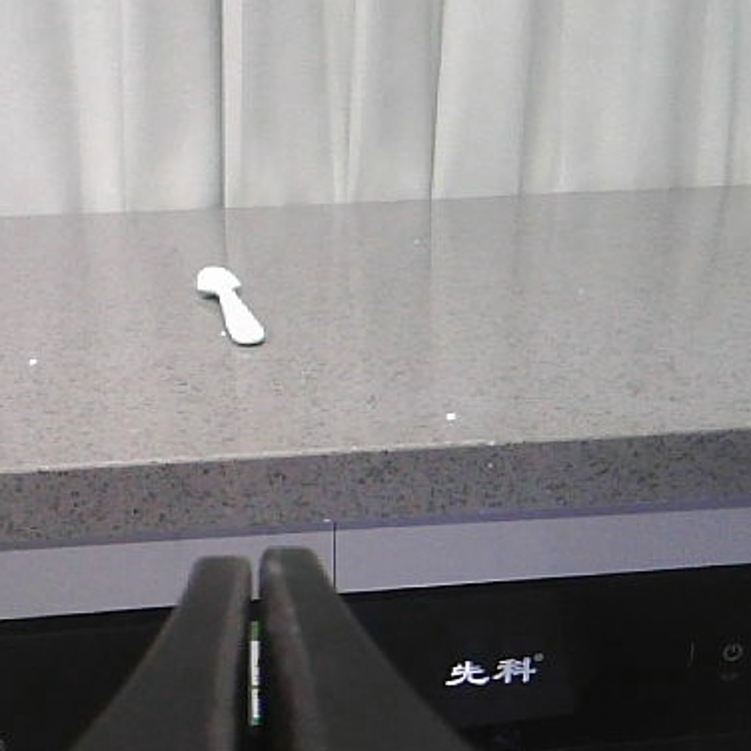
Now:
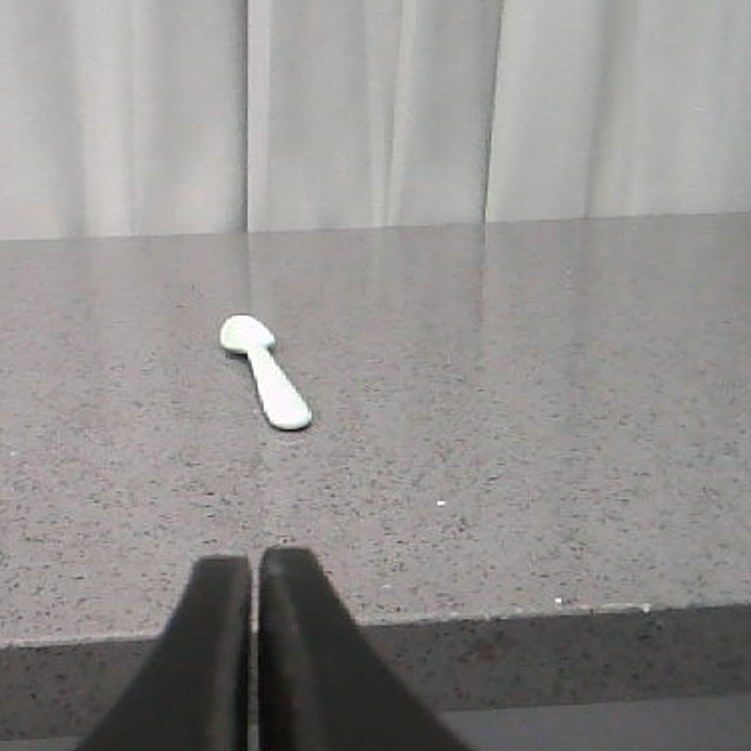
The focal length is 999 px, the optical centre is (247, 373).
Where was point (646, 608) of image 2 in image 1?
[491, 443]
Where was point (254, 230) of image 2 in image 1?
[230, 206]
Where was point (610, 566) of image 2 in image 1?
[472, 420]
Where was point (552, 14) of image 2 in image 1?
[484, 18]
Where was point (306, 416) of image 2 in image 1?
[261, 335]
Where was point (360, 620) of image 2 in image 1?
[288, 452]
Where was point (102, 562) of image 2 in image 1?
[103, 424]
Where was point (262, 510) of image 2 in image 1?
[223, 393]
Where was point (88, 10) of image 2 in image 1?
[84, 16]
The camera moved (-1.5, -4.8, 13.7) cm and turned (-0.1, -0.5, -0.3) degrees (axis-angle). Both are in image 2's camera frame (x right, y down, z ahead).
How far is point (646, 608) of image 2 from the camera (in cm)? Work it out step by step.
Same point in image 1: (491, 443)
Lens distortion: small
Corrected for the turn = (491, 443) rotated by (0.1, 0.5, 0.3) degrees = (500, 443)
Parallax in y = 443 - 608 = -165 px
Pixels from centre = 443 - 373 = 70 px
Depth = (focal length * move down - pixels from centre * move ahead) / parallax = (999 * (-4.8) - 70 * 13.7) / (-165) = (-4795.2 - 959) / (-165) = -5754.2 / (-165) = 34.9 cm
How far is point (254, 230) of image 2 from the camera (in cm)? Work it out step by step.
Same point in image 1: (230, 206)
Lens distortion: small
Corrected for the turn = (230, 206) rotated by (0.1, 0.5, 0.3) degrees = (240, 204)
Parallax in y = 204 - 230 = -26 px
Pixels from centre = 204 - 373 = -169 px
Depth = (focal length * move down - pixels from centre * move ahead) / parallax = (999 * (-4.8) - (-169) * 13.7) / (-26) = (-4795.2 - (-2315.3)) / (-26) = -2479.9 / (-26) = 95.4 cm
